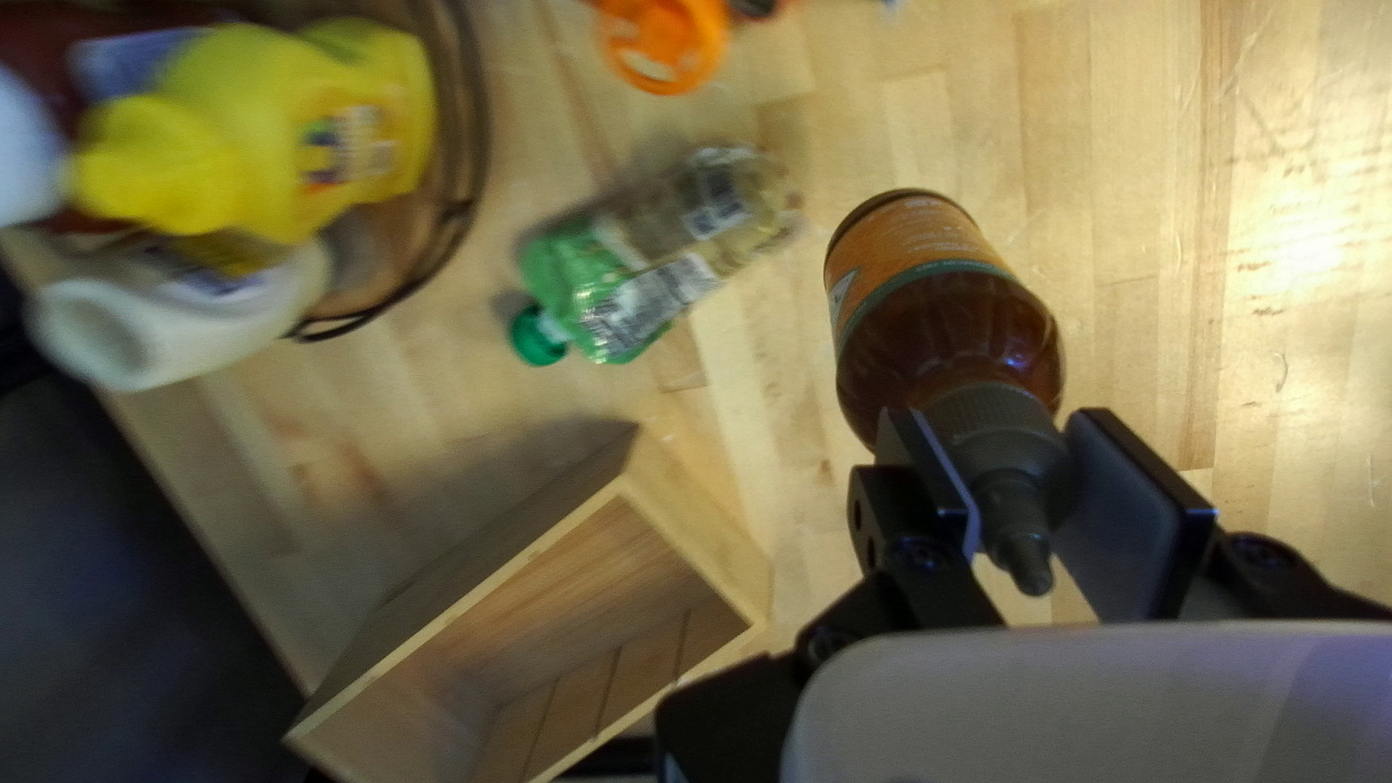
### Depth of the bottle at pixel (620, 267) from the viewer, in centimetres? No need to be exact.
About 37 centimetres from the camera.

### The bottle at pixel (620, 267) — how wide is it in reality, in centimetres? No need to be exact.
About 6 centimetres across.

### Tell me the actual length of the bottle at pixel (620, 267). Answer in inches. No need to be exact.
I'd guess 6 inches.

